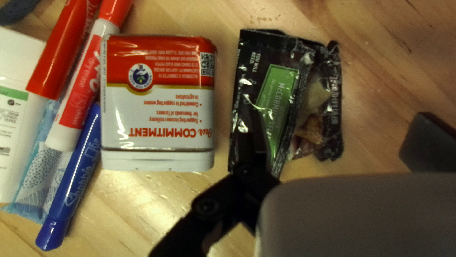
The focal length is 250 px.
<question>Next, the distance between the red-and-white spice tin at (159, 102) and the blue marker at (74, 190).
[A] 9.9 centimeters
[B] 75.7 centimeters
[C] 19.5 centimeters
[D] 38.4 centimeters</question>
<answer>A</answer>
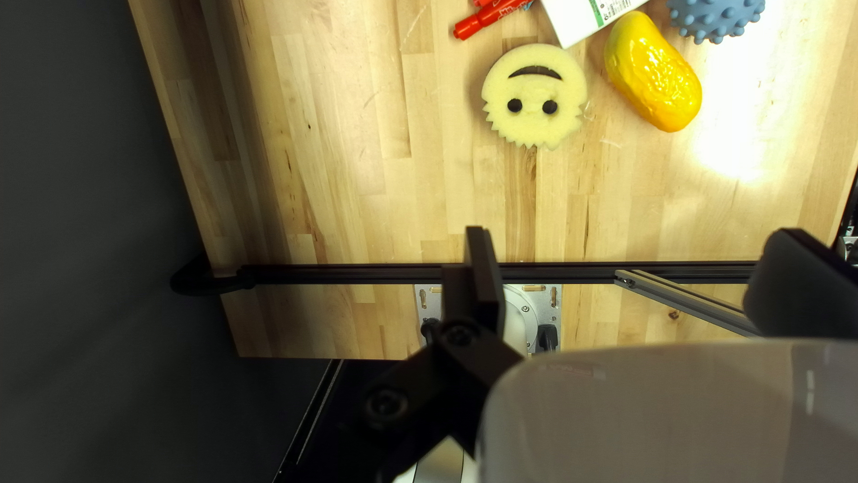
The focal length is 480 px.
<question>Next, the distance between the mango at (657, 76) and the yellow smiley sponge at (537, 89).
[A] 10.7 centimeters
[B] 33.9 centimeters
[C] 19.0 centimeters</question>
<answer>A</answer>
